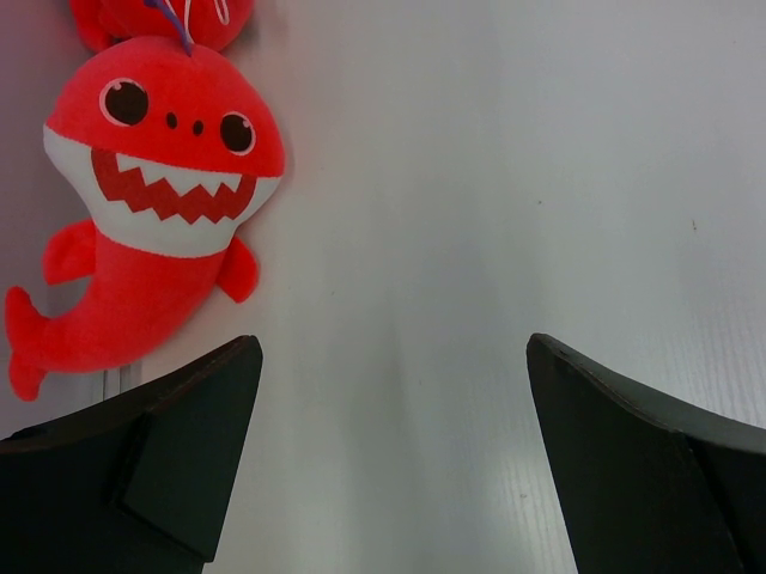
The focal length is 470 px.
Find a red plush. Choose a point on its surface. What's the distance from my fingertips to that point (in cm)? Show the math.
Where the fingertips would meet: pixel (392, 348), depth ~ 14.9 cm
Red plush: pixel (165, 142), depth ~ 23.5 cm
Forward = object depth - fingertip depth = 23.5 - 14.9 = 8.6 cm
Right of the fingertips ~ -11.4 cm
Down from the fingertips ~ -9.3 cm
Distance = sqrt(forward**2 + right**2 + down**2) = sqrt(8.6**2 + (-11.4)**2 + (-9.3)**2) = 17.0 cm
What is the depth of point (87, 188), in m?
0.24
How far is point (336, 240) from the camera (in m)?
0.30
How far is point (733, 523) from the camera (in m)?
0.06
